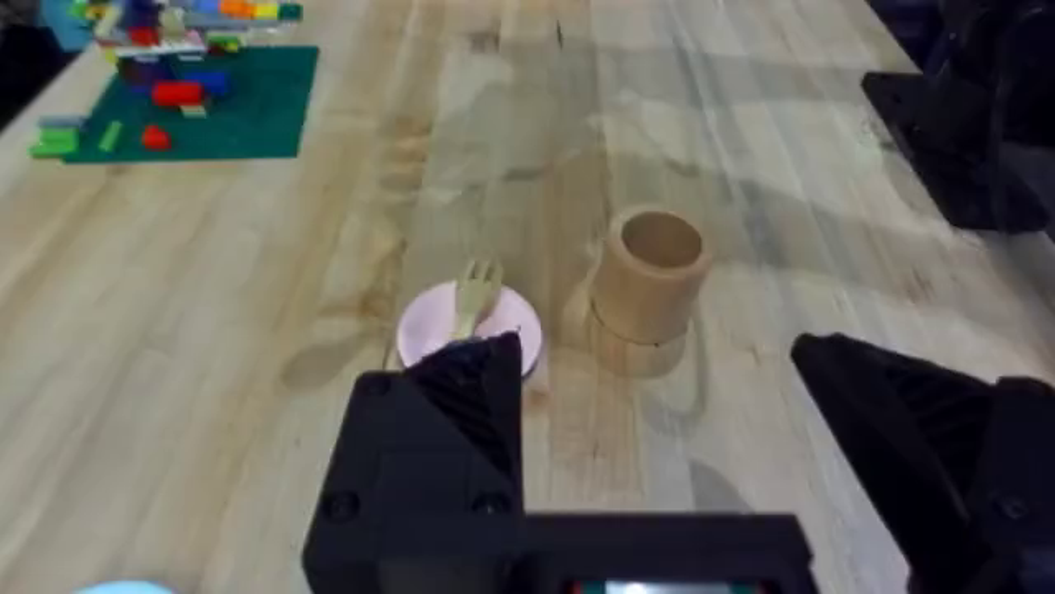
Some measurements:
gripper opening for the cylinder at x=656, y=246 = 5.4 centimetres
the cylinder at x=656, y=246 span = 7.6 centimetres
